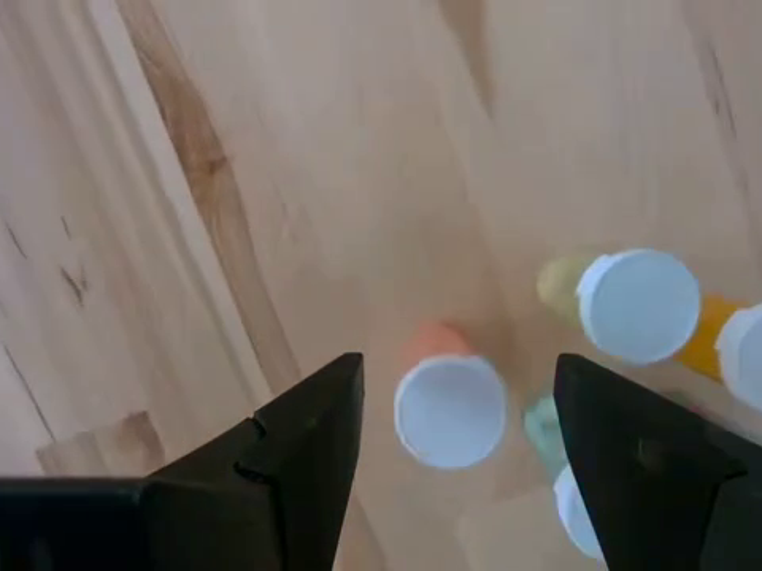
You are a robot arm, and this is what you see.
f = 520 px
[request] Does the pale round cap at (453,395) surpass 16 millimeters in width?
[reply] yes
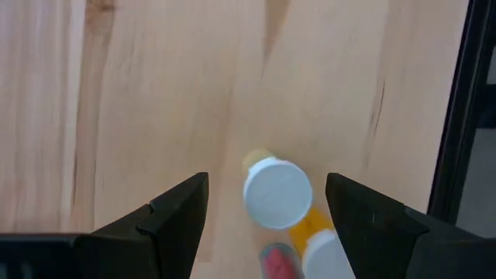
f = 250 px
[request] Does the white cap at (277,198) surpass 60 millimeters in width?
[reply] no
